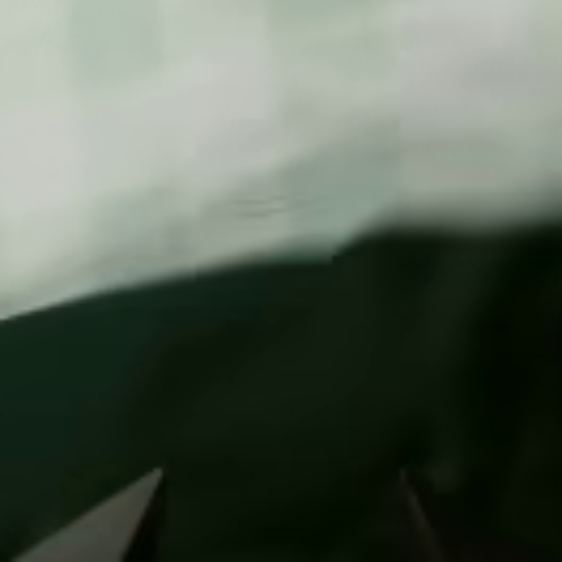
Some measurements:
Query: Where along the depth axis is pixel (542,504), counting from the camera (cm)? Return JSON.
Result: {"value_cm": 26.9}
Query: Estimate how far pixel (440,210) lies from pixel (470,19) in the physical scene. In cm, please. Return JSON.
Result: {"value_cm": 5.5}
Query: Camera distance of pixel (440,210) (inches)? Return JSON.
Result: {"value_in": 11.3}
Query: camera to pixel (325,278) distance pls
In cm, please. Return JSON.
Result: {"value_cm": 30.4}
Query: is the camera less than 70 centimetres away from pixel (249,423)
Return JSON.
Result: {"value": true}
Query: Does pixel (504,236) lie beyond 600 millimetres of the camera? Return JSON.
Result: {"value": false}
